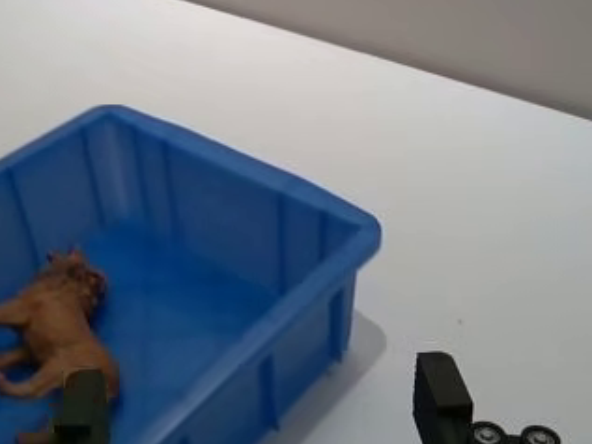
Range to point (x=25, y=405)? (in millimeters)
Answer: about 323 millimeters
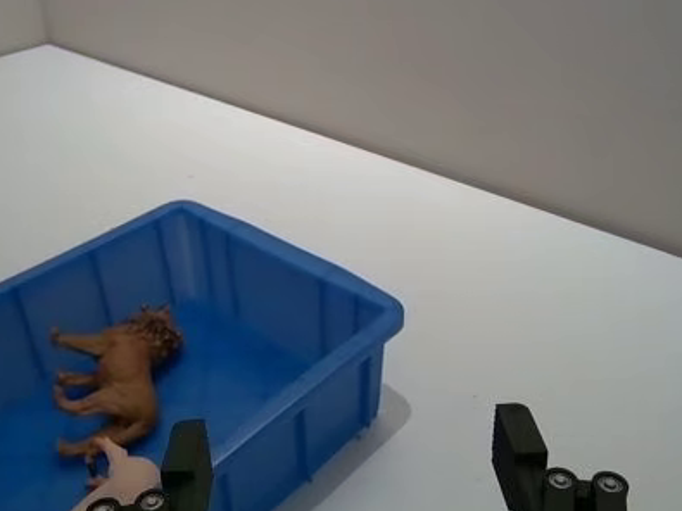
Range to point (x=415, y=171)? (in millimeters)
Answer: about 621 millimeters
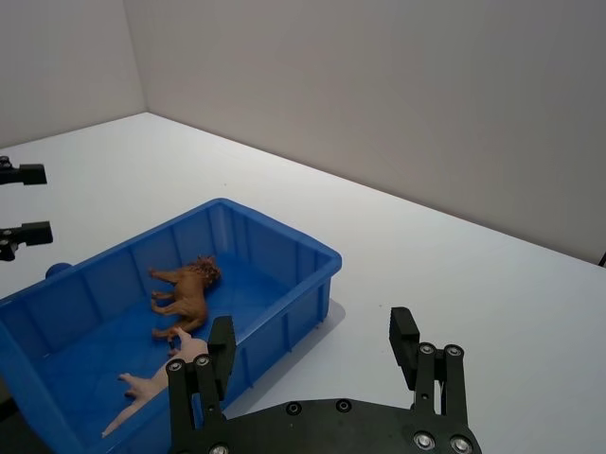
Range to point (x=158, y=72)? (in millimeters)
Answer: about 858 millimeters
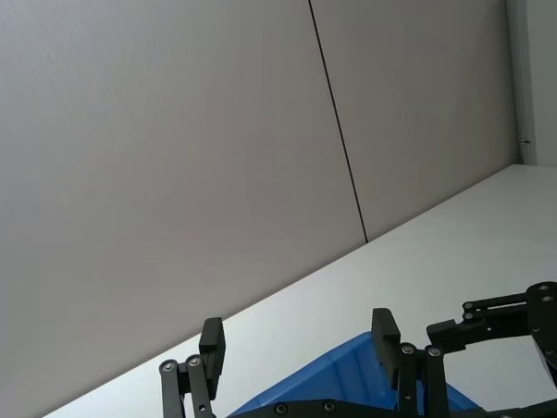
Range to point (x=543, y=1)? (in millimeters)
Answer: about 646 millimeters
